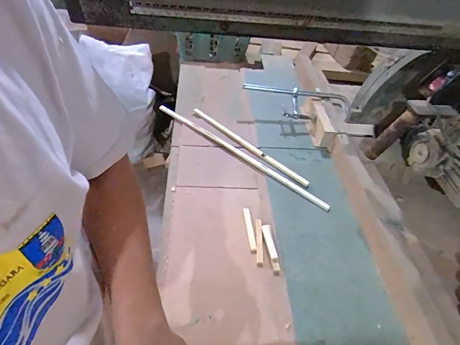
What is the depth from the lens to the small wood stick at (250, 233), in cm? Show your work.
Edges: (245, 207), (254, 253)
Real size across the view ≈ 10.4 cm
Size in the image = √((254 - 245)² + (253 - 207)²) = 47 px
Focal length ≈ 290 px
Depth = focal length · real size / size in the image = 290 · 10.4 / 47 = 64.2 cm
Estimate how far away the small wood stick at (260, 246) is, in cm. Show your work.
Edges: (258, 219), (260, 267)
Real size across the view ≈ 10.5 cm
Size in the image = √((260 - 258)² + (267 - 219)²) = 48 px
Depth = focal length · real size / size in the image = 290 · 10.5 / 48 = 63.4 cm
